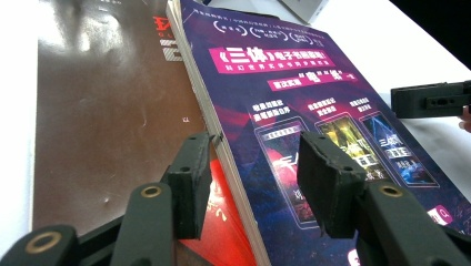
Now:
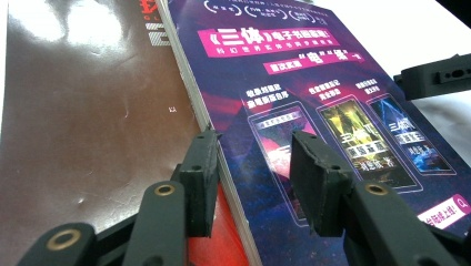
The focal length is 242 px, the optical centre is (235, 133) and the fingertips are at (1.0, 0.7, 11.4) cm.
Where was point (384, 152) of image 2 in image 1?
[375, 165]
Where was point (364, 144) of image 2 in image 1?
[358, 157]
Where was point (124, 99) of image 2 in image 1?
[142, 109]
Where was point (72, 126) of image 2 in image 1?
[97, 132]
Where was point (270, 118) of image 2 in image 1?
[274, 131]
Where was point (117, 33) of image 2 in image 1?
[135, 48]
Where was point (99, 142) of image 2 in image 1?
[121, 147]
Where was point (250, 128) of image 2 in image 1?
[257, 139]
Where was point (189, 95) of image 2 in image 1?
[200, 108]
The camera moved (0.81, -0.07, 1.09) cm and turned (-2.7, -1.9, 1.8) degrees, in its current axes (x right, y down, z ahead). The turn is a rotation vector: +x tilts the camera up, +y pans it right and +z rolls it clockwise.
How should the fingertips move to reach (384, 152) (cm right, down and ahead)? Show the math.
In image 1: (375, 165)
Lens distortion: small
Corrected for the turn = (375, 165) rotated by (2.7, 1.9, -1.8) degrees = (386, 149)
Disparity in y = 149 - 152 = -3 px, too small to triangulate
Estimated depth ~ 13.1 cm
Right of the camera = (x - centre x) * depth / focal length = (384 - 235) * 13.1 / 242 = 8.1 cm
Down from the camera = (y - centre y) * depth / focal length = (152 - 133) * 13.1 / 242 = 1.0 cm
From the fingertips = (right, down, depth) - fingertips = (8.1, 1.0, 13.1) - (1.0, 0.7, 11.4) = (7.1, 0.3, 1.7) cm
Between the fingers? no
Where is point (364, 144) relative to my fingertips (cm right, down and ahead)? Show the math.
In image 1: (358, 157)
Lens distortion: small
Corrected for the turn = (358, 157) rotated by (2.7, 1.9, -1.8) degrees = (368, 142)
Disparity in x = 368 - 364 = 4 px, too small to triangulate
Estimated depth ~ 13.1 cm
Right of the camera = (x - centre x) * depth / focal length = (364 - 235) * 13.1 / 242 = 7.0 cm
Down from the camera = (y - centre y) * depth / focal length = (144 - 133) * 13.1 / 242 = 0.6 cm
From the fingertips = (right, down, depth) - fingertips = (7.0, 0.6, 13.1) - (1.0, 0.7, 11.4) = (6.0, -0.1, 1.7) cm
Between the fingers? no
